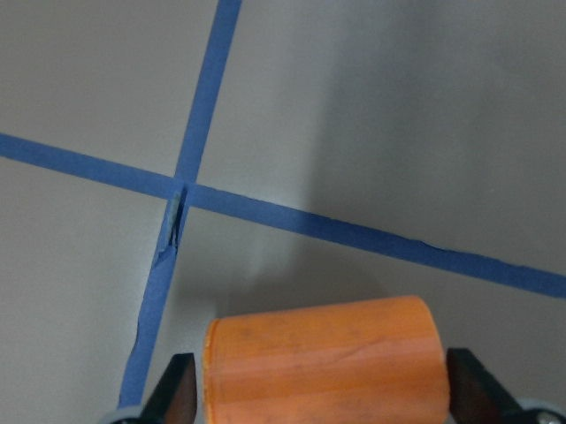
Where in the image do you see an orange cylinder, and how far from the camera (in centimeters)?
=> (324, 348), 13.9 centimeters
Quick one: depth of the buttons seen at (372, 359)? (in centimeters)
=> buttons not found
